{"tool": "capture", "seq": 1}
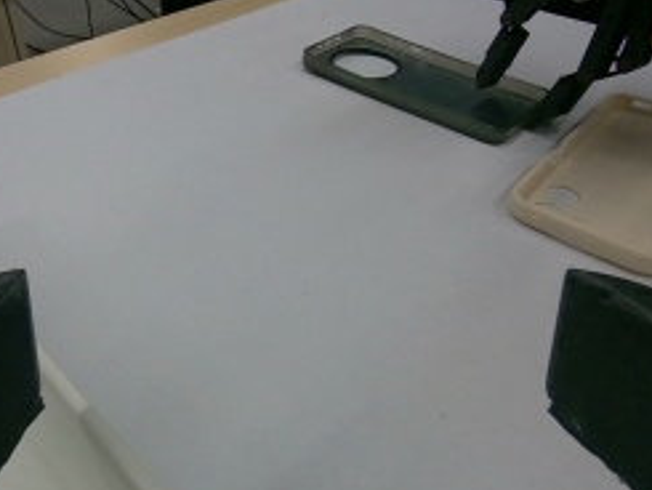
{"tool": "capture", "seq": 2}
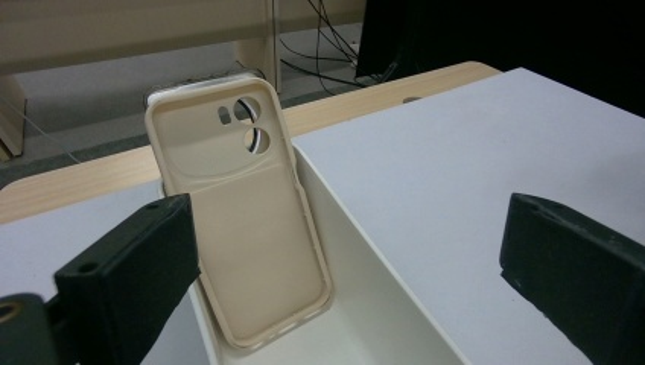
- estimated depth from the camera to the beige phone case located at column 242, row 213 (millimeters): 220
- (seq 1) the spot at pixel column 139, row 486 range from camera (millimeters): 92
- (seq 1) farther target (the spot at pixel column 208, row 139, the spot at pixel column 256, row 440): spot at pixel column 208, row 139
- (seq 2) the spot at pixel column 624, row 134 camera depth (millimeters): 454
